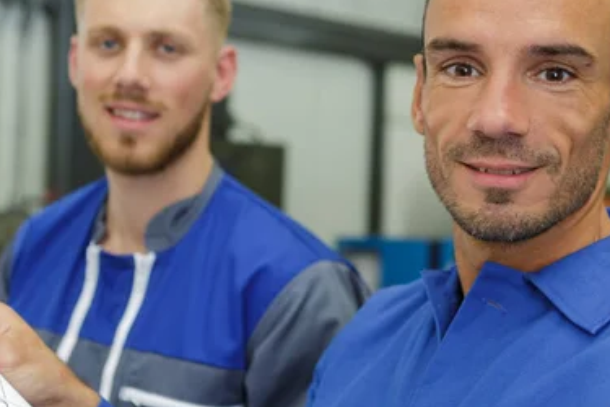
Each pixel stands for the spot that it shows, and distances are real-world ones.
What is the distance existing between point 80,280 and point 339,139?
3.56 metres

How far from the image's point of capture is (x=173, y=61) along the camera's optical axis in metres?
1.29

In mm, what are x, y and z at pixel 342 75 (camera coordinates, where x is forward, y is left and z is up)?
(4858, -199, 675)

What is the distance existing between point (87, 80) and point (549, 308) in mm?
785

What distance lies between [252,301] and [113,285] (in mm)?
221

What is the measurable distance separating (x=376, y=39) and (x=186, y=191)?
3805mm

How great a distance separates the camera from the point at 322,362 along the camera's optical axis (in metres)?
1.01

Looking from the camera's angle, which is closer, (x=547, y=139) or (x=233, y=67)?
(x=547, y=139)

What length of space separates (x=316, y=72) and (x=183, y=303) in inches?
142

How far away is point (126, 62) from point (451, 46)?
59 centimetres

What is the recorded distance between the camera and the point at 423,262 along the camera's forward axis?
3908 mm

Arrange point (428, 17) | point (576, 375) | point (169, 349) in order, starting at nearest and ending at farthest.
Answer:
point (576, 375) → point (428, 17) → point (169, 349)

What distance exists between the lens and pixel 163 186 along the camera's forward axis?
4.24 feet

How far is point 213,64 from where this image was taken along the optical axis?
4.40 feet

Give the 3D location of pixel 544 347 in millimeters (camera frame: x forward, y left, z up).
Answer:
(743, -197, -119)

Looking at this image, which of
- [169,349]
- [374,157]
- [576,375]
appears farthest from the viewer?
[374,157]

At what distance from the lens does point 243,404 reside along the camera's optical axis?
1.17 metres

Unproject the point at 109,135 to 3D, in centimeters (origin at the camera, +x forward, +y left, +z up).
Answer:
(128, 27, 9)

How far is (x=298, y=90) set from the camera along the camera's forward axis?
4.60 m

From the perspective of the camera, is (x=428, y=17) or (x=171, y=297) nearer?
(x=428, y=17)

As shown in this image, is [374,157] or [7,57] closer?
[7,57]

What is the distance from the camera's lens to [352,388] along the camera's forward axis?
91 cm

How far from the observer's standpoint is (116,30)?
1274mm
